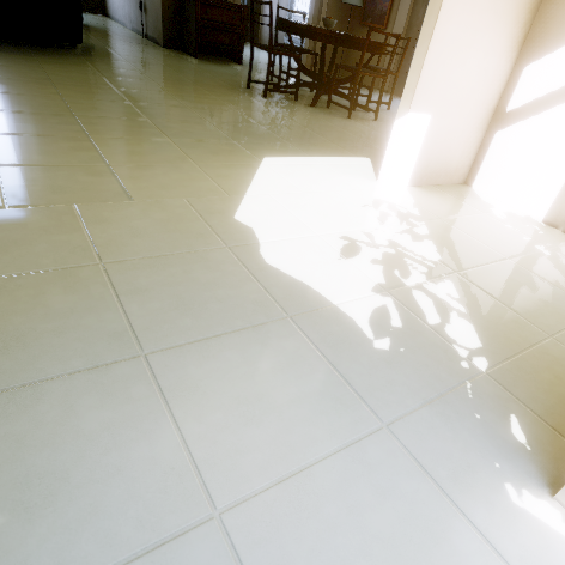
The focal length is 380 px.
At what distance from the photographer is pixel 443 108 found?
2.70m

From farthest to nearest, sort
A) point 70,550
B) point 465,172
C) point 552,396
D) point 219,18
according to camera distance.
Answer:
point 219,18 → point 465,172 → point 552,396 → point 70,550

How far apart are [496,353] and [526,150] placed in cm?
218

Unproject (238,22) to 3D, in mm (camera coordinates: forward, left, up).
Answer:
(6779, 663, 4173)

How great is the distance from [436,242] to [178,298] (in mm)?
1488

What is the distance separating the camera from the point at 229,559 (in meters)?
0.71

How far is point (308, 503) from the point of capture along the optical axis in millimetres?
819

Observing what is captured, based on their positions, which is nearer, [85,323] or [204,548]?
[204,548]

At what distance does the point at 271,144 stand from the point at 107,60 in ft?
10.1

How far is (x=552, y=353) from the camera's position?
4.65 feet

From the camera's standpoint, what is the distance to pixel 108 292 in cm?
136

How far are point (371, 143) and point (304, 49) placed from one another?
105 inches

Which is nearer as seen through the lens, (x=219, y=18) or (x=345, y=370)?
(x=345, y=370)

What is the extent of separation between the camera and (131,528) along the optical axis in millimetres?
744

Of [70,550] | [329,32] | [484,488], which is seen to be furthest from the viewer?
[329,32]

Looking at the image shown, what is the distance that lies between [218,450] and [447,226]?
2044mm

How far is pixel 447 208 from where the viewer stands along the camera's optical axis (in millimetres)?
2669

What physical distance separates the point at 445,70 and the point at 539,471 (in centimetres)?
248

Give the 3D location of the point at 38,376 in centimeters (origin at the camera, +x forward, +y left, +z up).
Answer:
(103, 62, -25)

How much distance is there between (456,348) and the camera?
1.36 m

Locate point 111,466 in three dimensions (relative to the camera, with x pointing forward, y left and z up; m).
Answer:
(0.85, 0.37, -0.41)

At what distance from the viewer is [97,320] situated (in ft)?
4.07

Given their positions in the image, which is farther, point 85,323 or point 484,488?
point 85,323
